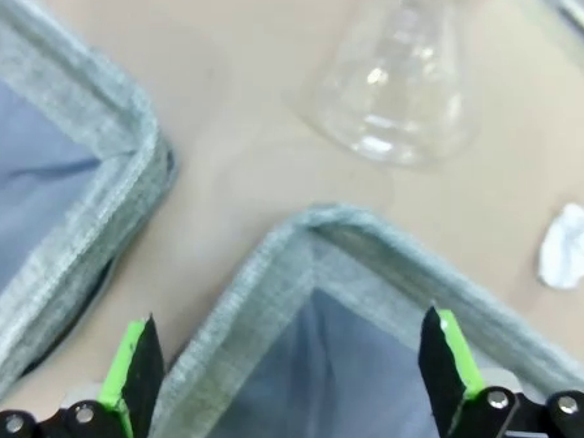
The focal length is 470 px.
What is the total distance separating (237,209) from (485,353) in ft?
0.567

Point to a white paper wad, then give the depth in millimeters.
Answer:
(582,241), 280 millimeters

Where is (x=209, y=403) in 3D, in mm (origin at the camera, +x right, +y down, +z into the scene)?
(-44, 103, 250)

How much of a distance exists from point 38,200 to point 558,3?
1876 mm

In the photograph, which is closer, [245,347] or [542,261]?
[245,347]

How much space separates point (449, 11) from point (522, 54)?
6.8cm

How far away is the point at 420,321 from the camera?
27.1 centimetres

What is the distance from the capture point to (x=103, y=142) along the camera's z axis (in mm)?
252

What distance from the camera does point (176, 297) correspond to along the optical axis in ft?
0.859

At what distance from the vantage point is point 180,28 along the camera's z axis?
27.6 centimetres

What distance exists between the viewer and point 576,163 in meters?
0.327

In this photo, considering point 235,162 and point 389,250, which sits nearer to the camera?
point 389,250

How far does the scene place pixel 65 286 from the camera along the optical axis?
0.623 ft

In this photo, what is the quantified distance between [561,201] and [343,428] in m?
0.224

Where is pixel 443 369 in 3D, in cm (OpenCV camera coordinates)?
(4.0, 3.9, 11.6)

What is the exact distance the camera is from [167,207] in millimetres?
265

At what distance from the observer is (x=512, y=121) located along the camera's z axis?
0.317 metres

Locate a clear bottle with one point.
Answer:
(396, 87)

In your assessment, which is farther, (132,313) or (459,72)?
(459,72)
